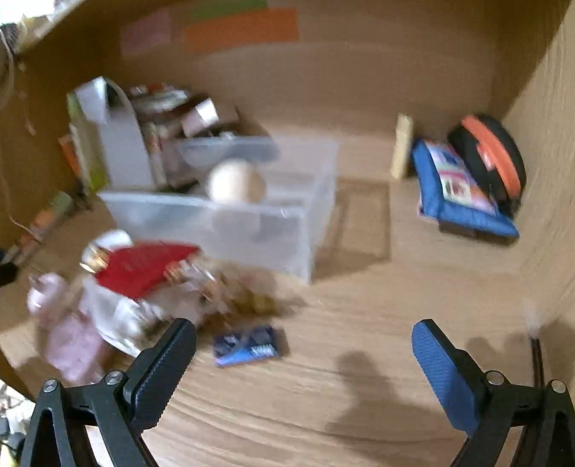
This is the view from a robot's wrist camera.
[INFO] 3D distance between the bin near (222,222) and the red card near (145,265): 79 mm.
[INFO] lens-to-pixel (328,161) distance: 259 mm.
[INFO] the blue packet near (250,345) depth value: 180 mm.
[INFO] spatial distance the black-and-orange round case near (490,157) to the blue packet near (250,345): 307 mm.
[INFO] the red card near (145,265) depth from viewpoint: 165 mm.
